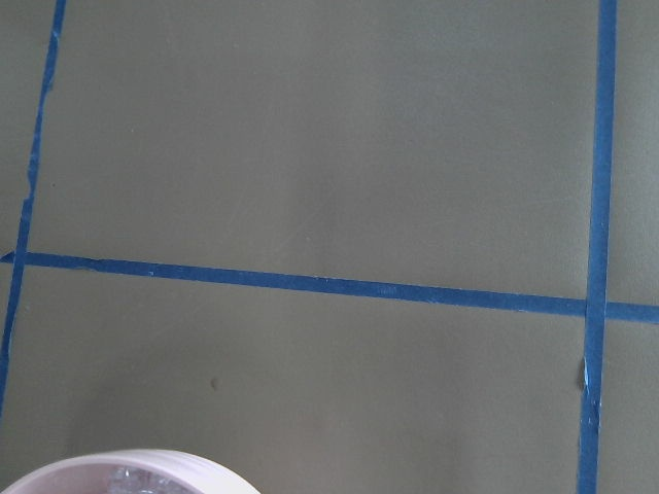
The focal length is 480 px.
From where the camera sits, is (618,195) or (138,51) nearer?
(618,195)

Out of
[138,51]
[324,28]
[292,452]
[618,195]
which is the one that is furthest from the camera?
[138,51]

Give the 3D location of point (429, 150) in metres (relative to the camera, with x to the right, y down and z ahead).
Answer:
(0.064, -0.062, 0.309)

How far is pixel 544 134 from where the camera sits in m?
0.296

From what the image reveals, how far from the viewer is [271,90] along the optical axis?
0.336 m

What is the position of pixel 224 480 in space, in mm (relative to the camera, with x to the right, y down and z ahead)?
(-54, 120, 244)

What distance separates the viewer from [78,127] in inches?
14.39

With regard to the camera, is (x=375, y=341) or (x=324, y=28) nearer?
(x=375, y=341)

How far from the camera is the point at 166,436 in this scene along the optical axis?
0.325 meters

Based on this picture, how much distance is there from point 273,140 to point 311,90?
0.143 feet

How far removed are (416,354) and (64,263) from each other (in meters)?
0.265

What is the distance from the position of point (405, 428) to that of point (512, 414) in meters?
0.064

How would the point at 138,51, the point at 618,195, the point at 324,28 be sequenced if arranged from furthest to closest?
1. the point at 138,51
2. the point at 324,28
3. the point at 618,195

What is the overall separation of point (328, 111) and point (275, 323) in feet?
0.487

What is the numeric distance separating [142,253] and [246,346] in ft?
0.338

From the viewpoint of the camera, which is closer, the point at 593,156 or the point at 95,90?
the point at 593,156

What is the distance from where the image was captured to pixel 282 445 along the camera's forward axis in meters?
0.308

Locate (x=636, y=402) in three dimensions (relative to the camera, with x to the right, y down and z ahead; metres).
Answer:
(0.175, 0.090, 0.270)

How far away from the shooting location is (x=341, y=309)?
31.0cm

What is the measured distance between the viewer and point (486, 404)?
28.6 cm

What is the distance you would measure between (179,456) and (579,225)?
26.2 centimetres

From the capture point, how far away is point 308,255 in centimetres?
31.8

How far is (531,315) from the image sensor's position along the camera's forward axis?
11.27 inches
